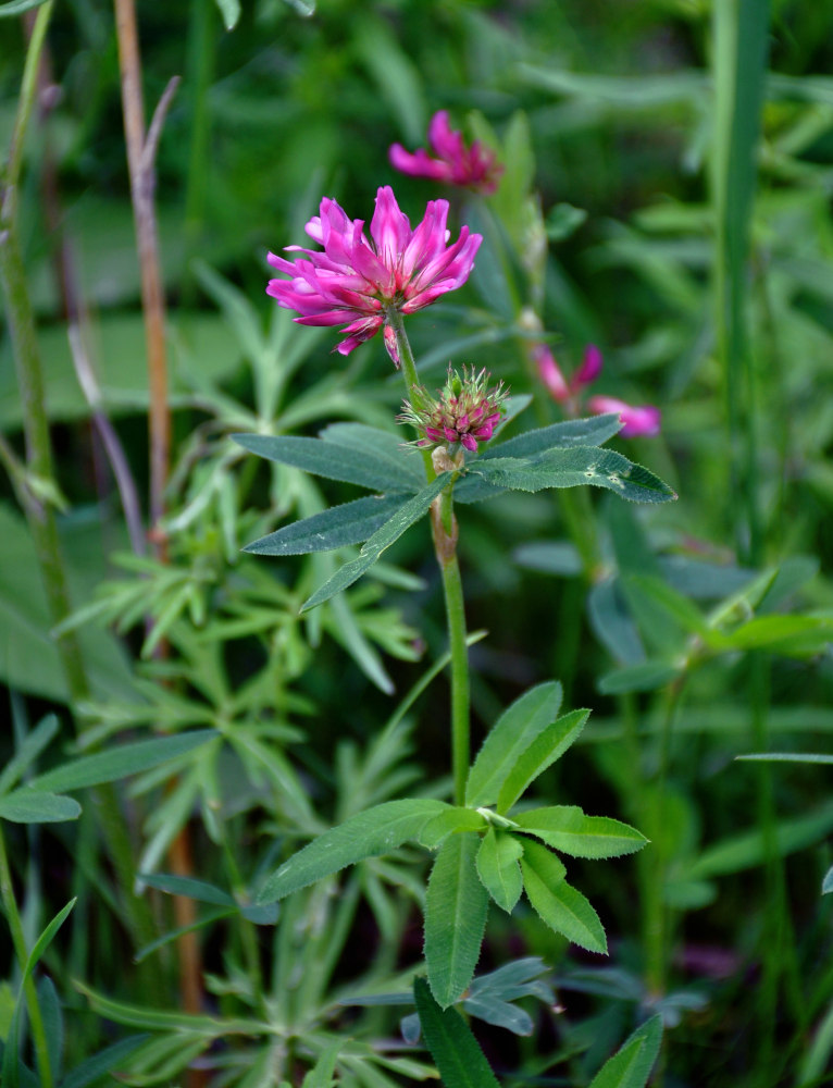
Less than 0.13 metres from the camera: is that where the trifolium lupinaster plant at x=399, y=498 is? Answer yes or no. No
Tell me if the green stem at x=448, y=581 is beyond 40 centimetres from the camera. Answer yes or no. No
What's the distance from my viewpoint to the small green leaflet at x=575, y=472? About 20.7 centimetres
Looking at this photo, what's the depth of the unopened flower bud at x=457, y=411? About 20.9 centimetres
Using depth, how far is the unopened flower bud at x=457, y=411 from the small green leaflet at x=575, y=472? About 1.9 centimetres
